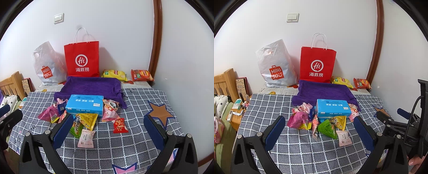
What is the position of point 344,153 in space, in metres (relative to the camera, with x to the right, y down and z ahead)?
(0.092, 0.224, 0.234)

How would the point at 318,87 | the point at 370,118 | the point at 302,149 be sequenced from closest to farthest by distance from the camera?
the point at 302,149 < the point at 370,118 < the point at 318,87

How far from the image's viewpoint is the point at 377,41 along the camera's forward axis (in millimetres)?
537

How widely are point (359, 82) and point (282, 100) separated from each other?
2.174 feet

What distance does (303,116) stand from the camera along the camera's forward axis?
0.963 feet

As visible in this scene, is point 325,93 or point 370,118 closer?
point 370,118

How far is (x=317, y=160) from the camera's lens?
205 mm

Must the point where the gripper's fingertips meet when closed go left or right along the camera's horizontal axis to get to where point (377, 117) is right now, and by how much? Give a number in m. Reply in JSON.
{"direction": "right", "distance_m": 0.131}

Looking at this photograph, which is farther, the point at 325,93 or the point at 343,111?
the point at 325,93

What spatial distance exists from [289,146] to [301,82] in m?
0.41

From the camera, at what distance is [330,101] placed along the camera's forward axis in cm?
38.8

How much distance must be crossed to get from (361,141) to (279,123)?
34.2 centimetres

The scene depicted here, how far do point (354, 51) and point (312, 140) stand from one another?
0.74m

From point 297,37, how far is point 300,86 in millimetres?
375

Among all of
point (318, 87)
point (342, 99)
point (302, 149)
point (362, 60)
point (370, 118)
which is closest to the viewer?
point (302, 149)

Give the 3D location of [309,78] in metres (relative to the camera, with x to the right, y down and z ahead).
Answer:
(-0.076, -0.105, 0.579)

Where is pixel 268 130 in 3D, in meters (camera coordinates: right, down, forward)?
(-0.054, 0.040, 0.069)

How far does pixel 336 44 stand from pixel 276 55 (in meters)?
0.46

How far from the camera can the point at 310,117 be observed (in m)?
0.32

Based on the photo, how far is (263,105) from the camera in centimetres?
36.5

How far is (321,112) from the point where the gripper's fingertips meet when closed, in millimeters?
208

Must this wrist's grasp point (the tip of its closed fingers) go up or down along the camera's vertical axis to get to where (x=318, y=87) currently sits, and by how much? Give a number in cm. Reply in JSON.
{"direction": "up", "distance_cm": 7.6}

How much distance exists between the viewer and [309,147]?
0.24m

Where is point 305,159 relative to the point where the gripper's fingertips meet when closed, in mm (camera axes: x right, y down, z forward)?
(-44, 184, 71)

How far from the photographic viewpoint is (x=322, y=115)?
1.130 feet

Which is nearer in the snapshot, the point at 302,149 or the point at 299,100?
the point at 302,149

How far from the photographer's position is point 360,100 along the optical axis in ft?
1.71
